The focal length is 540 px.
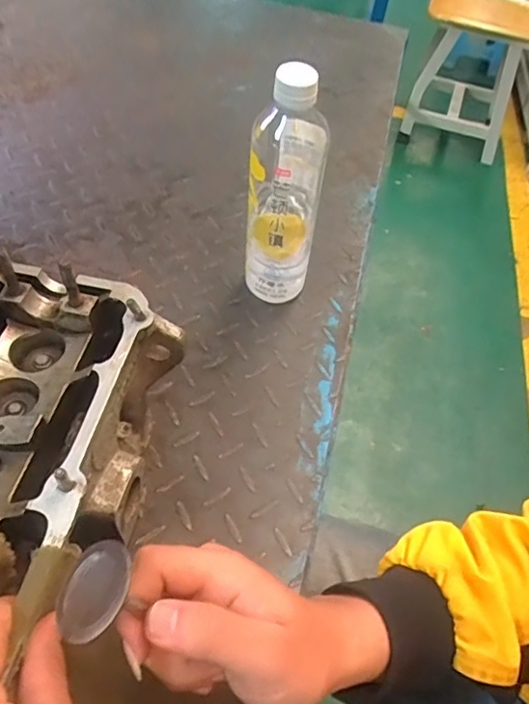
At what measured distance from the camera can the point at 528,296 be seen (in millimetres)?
1548

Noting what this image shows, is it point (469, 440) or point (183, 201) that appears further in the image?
point (469, 440)

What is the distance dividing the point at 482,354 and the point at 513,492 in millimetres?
390

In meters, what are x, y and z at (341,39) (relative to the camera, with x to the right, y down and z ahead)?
(0.129, -0.528, 0.913)

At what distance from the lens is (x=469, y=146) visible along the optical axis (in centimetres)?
209.1

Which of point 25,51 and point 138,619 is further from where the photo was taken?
point 25,51

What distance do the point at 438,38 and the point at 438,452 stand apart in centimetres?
185.0

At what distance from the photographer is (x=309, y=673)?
24.8 cm

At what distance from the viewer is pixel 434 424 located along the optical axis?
1.267 metres

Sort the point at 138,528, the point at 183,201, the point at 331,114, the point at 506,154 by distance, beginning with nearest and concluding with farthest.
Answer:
the point at 138,528, the point at 183,201, the point at 331,114, the point at 506,154

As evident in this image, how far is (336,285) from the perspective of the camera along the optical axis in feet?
1.838

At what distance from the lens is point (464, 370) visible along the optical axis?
4.498 ft

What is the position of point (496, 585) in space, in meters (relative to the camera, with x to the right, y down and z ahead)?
(0.141, 0.142, 0.328)

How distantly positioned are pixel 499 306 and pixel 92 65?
122.9 cm

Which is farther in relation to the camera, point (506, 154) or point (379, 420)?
point (506, 154)

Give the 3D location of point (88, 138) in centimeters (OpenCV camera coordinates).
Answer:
(-22.9, -27.8, 70.3)

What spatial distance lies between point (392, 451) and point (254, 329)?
30.99 inches

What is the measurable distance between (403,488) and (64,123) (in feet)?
3.069

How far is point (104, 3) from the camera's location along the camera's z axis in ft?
3.147

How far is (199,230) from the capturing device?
602mm

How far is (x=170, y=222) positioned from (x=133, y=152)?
0.147 meters

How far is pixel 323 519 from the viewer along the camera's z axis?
610 millimetres

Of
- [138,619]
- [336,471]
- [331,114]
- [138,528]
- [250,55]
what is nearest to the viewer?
[138,619]
